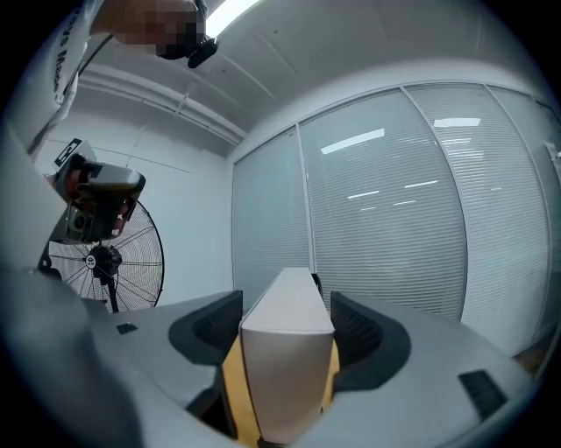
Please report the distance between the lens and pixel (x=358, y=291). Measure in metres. 0.8 m.
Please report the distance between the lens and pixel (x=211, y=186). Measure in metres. 1.8 m.
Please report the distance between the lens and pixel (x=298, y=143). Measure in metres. 1.2 m.
